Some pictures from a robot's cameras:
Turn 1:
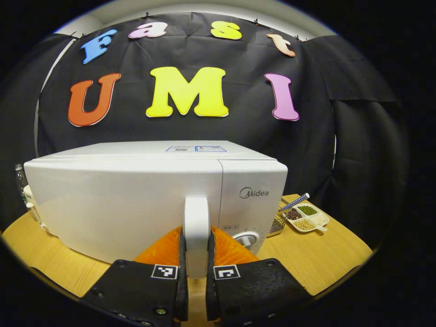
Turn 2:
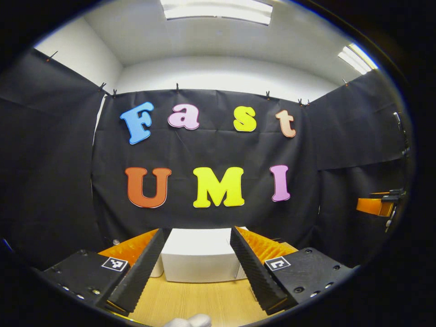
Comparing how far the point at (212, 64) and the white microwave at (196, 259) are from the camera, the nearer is the white microwave at (196, 259).
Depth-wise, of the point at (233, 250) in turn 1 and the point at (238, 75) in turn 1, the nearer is the point at (233, 250) in turn 1.
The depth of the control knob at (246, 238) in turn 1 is 14.8 cm.
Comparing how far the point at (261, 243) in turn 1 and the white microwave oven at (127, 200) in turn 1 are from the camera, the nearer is the white microwave oven at (127, 200) in turn 1.
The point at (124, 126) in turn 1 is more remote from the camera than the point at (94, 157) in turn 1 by 34.7 cm.
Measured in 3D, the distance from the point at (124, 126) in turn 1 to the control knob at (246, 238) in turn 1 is 59.0 cm.
